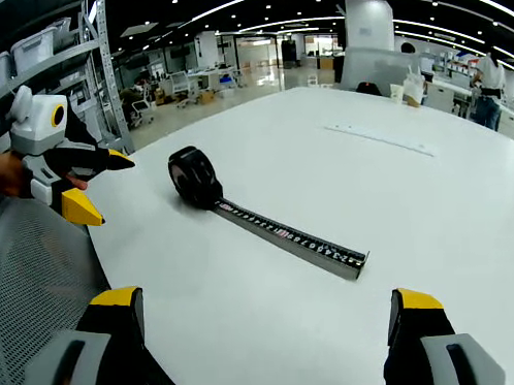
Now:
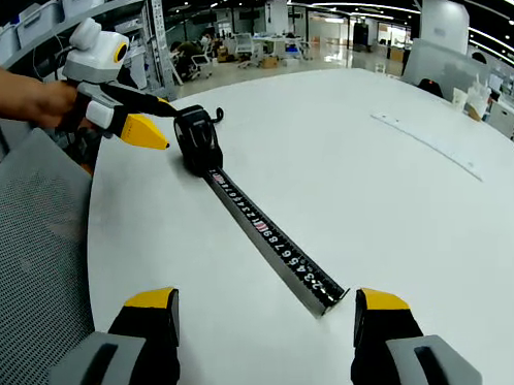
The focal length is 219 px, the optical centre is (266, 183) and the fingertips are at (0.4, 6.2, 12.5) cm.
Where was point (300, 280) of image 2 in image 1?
[331, 259]
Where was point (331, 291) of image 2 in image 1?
[356, 258]
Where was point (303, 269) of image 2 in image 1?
[330, 252]
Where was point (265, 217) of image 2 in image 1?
[281, 225]
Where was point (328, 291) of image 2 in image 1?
[354, 259]
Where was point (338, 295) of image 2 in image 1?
[362, 259]
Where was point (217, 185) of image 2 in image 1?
[227, 213]
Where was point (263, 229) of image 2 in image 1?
[285, 234]
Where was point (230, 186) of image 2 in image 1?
[239, 210]
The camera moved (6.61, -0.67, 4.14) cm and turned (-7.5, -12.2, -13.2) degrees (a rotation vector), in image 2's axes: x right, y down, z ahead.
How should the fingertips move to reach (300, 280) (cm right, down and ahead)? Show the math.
Same point in image 1: (331, 259)
Lens distortion: small
Corrected for the turn = (331, 259) rotated by (7.5, 12.2, 13.2) degrees = (364, 252)
Shift in x = 364 − 300 = 64 px
Pixels from centre = 364 − 266 = 98 px
Depth = (focal length × move right − pixels from centre × move ahead) ÷ shift = (219 × 6.61 − 98 × 4.14) ÷ 64 = (1447.59 − 405.72) ÷ 64 = 1041.87 ÷ 64 = 16.3 cm
Right of the camera ≈ 2.7 cm
Down from the camera ≈ 7.8 cm
Offset = (right, down, depth) − fingertips = (2.7, 7.8, 16.3) − (0.4, 6.2, 12.5) = (2.3, 1.6, 3.8) cm
Between the fingers? no
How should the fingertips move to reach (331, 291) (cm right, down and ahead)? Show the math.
Same point in image 1: (356, 258)
Lens distortion: large, but it mostly cancels out here
Corrected for the turn = (356, 258) rotated by (7.5, 12.2, 13.2) degrees = (392, 259)
Shift in x = 392 − 331 = 61 px
Pixels from centre = 392 − 266 = 126 px
Depth = (focal length × move right − pixels from centre × move ahead) ÷ shift = (219 × 6.61 − 126 × 4.14) ÷ 61 = (1447.59 − 521.64) ÷ 61 = 925.95 ÷ 61 = 15.2 cm
Right of the camera ≈ 5.1 cm
Down from the camera ≈ 8.5 cm
Offset = (right, down, depth) − fingertips = (5.1, 8.5, 15.2) − (0.4, 6.2, 12.5) = (4.7, 2.3, 2.7) cm
Between the fingers? no
